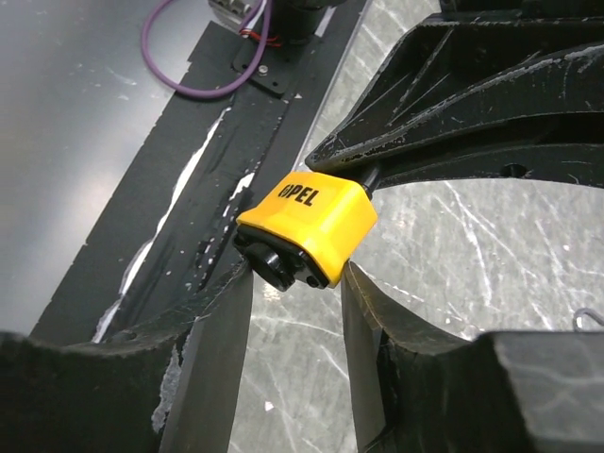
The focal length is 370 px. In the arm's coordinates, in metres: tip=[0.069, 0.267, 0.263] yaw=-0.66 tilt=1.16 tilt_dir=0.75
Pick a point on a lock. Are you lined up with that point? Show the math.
Lock: at (305, 230)
Where the gripper would land if lowered vertically: (295, 270)
Error right in the image ≈ -0.005 m, after correcting for the viewing angle (in raw pixels, the point is right of the landing spot)
Error up in the image ≈ 0.009 m
Image right, in the arm's axes = (cos(yaw), sin(yaw)) = (cos(-0.66), sin(-0.66)) = (0.790, -0.613)
Image up, in the arm's axes = (-sin(yaw), cos(yaw)) = (0.613, 0.790)
Move = error right × image right + error up × image up = -0.005 × (0.790, -0.613) + 0.009 × (0.613, 0.790) = (0.002, 0.010) m
Goal = tip + move = (0.069, 0.267) + (0.002, 0.010) = (0.071, 0.277) m
Distance to move = √(0.002² + 0.010²) = 0.010 m
Lined up (within 0.02 m)? 0.010 < 0.02, so yes
